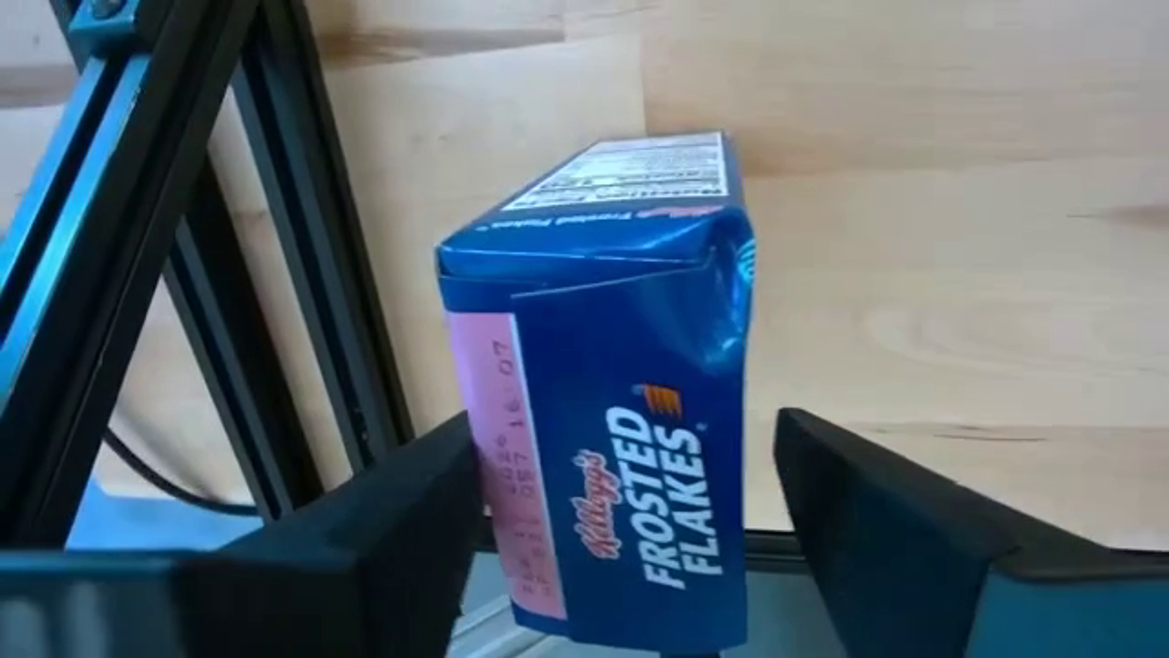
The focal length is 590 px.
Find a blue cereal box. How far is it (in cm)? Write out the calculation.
Pixel: (612, 373)
Edges: (461, 392), (742, 392)
Apparent size = 742 - 461 = 281 px
Actual size ≈ 3.9 cm
Depth = focal length · actual size / apparent size = 590 · 3.9 / 281 = 8.2 cm
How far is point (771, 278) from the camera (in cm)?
19.9
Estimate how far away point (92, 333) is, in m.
0.115
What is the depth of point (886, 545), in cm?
7.4
